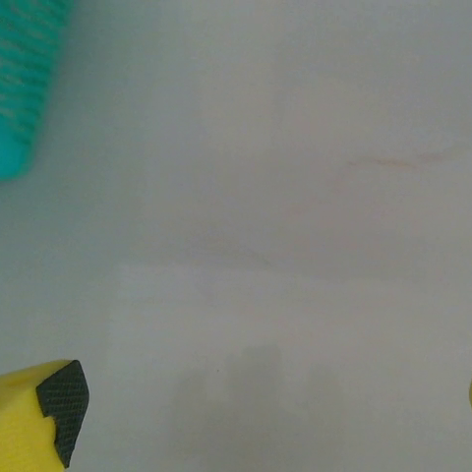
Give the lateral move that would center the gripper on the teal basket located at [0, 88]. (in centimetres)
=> left: 13.2
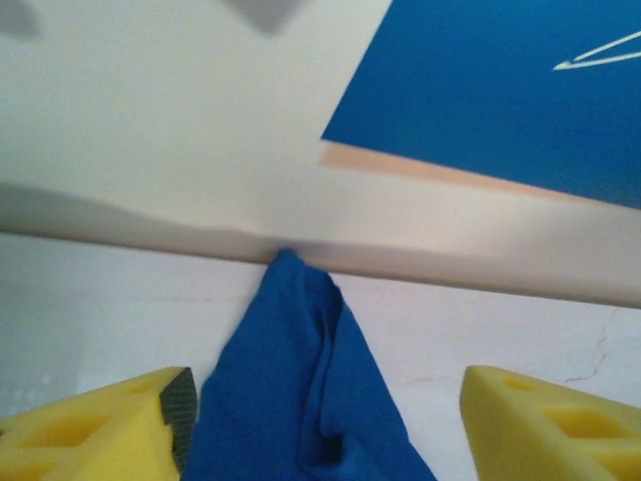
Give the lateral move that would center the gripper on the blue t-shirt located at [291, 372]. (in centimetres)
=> left: 2.0
